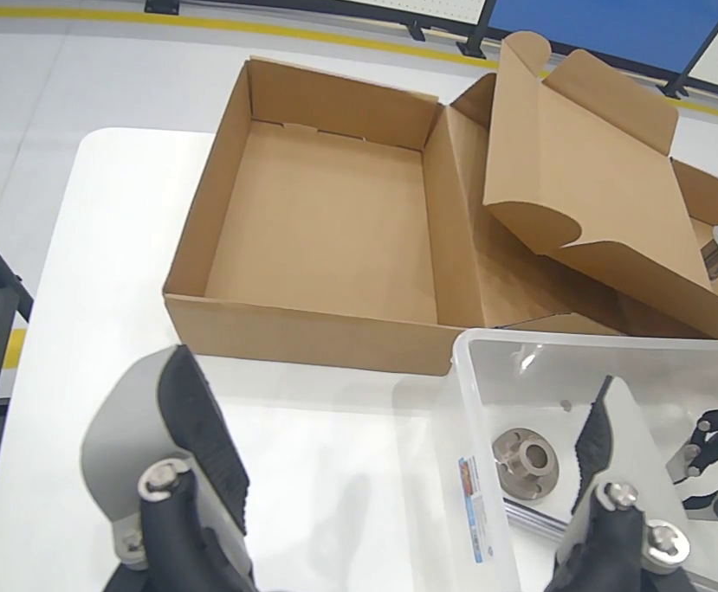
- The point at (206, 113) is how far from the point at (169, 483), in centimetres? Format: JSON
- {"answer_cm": 166.2}
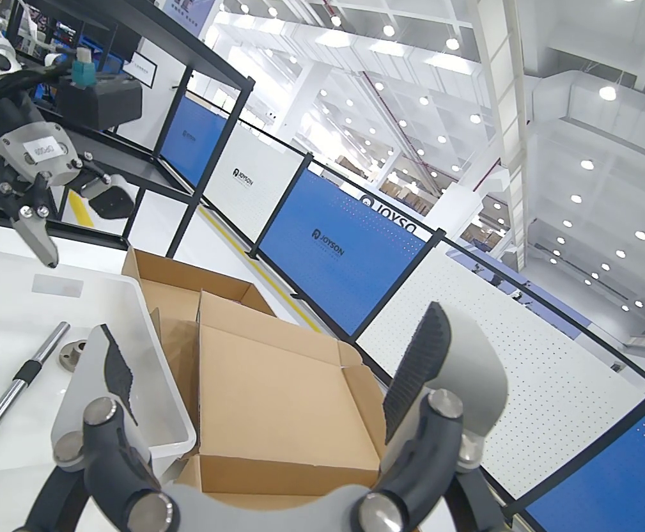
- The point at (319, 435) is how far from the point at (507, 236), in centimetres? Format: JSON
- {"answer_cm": 648.6}
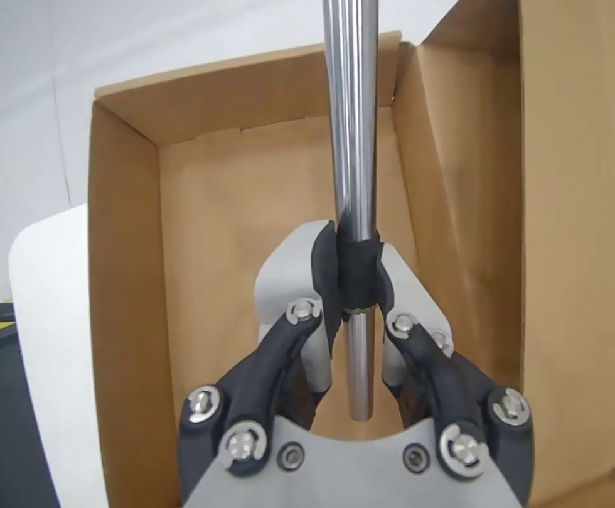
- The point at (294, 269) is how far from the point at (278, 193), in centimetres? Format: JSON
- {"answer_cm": 14.6}
